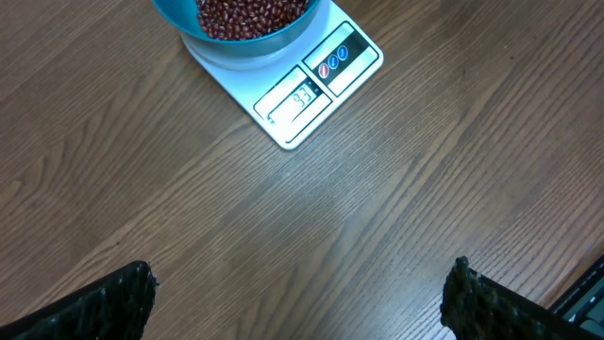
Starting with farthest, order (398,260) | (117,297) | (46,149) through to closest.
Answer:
(46,149) > (398,260) > (117,297)

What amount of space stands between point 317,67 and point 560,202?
299mm

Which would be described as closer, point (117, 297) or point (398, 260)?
point (117, 297)

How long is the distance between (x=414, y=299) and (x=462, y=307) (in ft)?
0.862

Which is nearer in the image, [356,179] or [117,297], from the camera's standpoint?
[117,297]

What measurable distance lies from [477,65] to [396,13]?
4.31 inches

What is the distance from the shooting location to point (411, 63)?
34.9cm

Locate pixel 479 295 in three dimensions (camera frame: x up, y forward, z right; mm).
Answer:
(-32, 77, 45)

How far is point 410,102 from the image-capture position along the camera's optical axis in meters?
0.343

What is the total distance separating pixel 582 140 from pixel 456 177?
0.478 feet

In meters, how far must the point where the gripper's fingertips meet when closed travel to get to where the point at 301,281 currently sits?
0.244

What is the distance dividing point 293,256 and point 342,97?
178 millimetres

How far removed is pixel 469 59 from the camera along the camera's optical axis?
347 millimetres

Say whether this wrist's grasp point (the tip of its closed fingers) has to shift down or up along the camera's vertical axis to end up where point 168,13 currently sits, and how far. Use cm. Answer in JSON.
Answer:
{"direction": "up", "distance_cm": 16.7}

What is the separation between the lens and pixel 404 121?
1.119 ft

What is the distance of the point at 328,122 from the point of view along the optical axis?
34.3cm

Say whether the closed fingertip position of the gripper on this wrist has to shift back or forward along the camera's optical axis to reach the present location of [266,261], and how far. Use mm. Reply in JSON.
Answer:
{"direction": "forward", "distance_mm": 233}

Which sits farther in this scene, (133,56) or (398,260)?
(133,56)

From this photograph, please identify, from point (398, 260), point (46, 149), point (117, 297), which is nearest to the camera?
point (117, 297)

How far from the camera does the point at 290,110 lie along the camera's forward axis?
0.328 m

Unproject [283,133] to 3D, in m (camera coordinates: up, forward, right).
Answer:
(0.040, 0.327, -0.021)

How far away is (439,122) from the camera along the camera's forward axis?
34.0 centimetres

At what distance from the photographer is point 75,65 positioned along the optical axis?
0.361m

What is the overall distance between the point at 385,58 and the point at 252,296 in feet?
0.990

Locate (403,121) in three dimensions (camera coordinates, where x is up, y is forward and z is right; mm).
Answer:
(55, 341, 112)

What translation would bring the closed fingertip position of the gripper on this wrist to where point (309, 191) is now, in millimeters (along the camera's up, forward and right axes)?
(12, 240, 7)

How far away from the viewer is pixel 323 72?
33.1 cm
